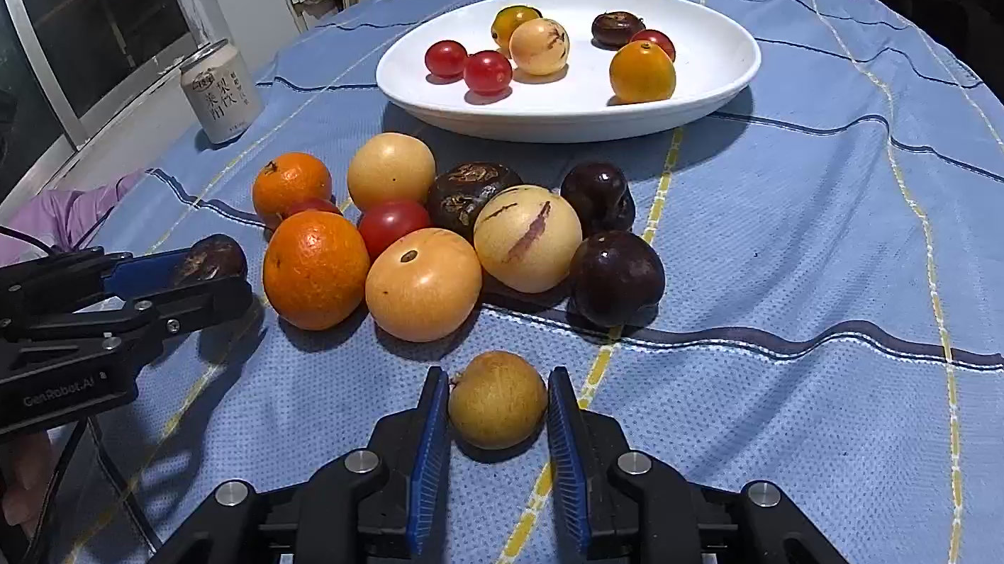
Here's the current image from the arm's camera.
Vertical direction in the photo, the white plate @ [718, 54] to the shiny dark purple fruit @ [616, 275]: down.
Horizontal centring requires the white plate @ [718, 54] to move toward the left.
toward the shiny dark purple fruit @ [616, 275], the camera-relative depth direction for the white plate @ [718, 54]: closer
